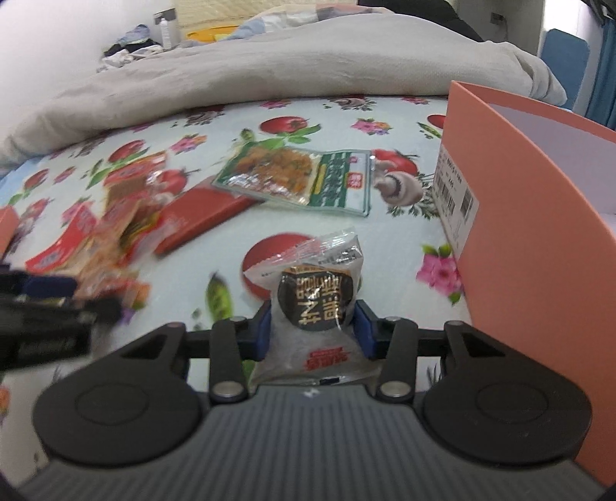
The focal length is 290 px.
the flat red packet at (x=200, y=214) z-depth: 0.238 metres
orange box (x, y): (x=539, y=231)
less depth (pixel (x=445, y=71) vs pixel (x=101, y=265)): pixel (x=101, y=265)
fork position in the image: not in view
